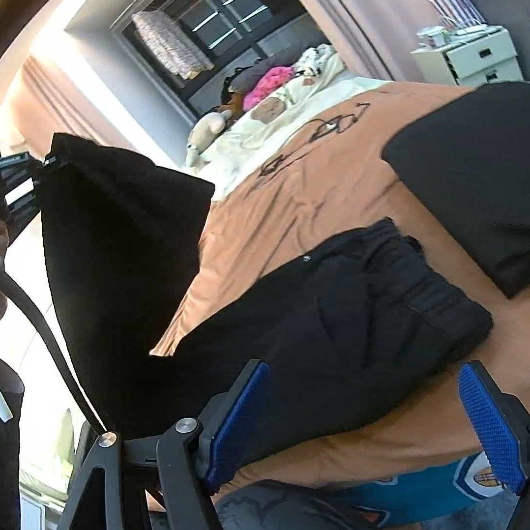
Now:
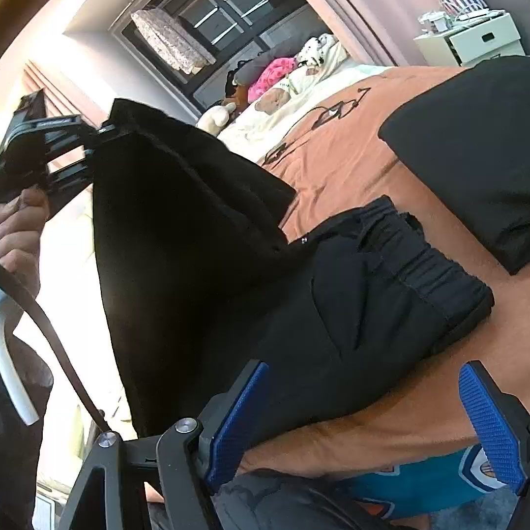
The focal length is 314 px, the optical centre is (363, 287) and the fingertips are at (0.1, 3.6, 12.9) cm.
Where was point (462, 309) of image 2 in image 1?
[464, 331]
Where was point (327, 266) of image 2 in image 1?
[332, 285]
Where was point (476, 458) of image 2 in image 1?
[470, 467]
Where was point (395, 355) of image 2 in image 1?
[402, 373]
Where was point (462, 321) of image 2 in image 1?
[464, 342]
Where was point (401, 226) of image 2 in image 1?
[406, 251]
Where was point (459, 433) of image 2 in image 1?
[457, 445]
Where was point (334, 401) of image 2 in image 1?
[343, 416]
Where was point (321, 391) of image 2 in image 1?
[331, 404]
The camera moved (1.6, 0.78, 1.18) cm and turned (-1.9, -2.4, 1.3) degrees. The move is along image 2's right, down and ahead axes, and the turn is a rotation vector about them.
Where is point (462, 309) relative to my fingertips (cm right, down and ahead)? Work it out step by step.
Match in image 1: (464, 331)
Lens distortion: too large to triangulate
Estimated depth ≈ 19.2 cm
Right of the camera ≈ 6.3 cm
Down from the camera ≈ 1.4 cm
From the fingertips = (right, down, depth) - fingertips = (6.3, 1.4, 19.2) - (0.1, 3.6, 12.9) = (6.2, -2.2, 6.3) cm
Between the fingers? no
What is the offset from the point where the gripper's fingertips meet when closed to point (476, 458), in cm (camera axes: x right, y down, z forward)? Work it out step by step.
Match in image 1: (470, 467)
Lens distortion: too large to triangulate
Estimated depth ≈ 25.4 cm
Right of the camera ≈ 10.8 cm
Down from the camera ≈ 16.4 cm
From the fingertips = (right, down, depth) - fingertips = (10.8, 16.4, 25.4) - (0.1, 3.6, 12.9) = (10.7, 12.8, 12.5) cm
Between the fingers? no
